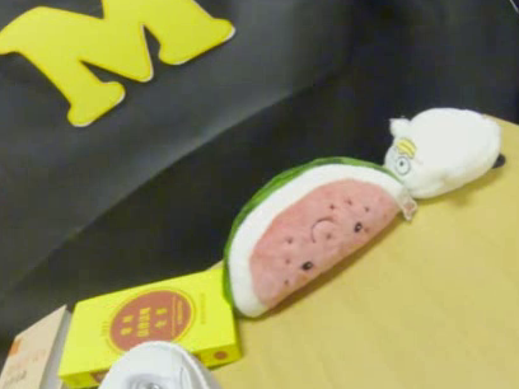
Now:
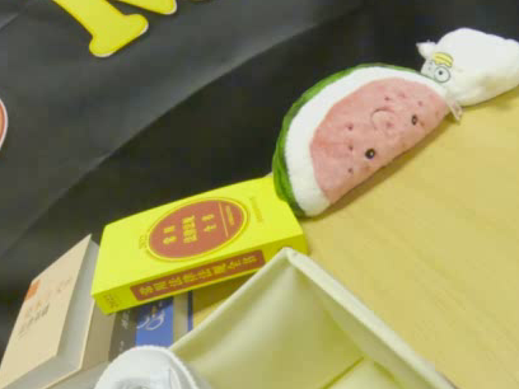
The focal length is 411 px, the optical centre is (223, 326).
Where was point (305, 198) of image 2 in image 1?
[245, 305]
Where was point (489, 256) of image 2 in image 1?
[387, 384]
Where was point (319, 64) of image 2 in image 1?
[291, 140]
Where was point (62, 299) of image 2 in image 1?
[38, 368]
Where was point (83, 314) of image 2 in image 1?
[53, 387]
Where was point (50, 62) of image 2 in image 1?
[31, 129]
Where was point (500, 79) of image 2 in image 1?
[461, 175]
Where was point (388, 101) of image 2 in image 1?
[333, 209]
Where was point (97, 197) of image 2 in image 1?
[74, 263]
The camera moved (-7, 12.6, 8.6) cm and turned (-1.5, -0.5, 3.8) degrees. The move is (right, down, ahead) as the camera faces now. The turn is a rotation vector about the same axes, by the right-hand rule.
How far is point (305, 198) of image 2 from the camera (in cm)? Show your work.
Match in image 1: (245, 305)
Lens distortion: too large to triangulate
Depth ≈ 47.8 cm
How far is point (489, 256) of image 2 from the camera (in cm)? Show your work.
Match in image 1: (387, 384)
Lens distortion: too large to triangulate
Depth ≈ 32.6 cm
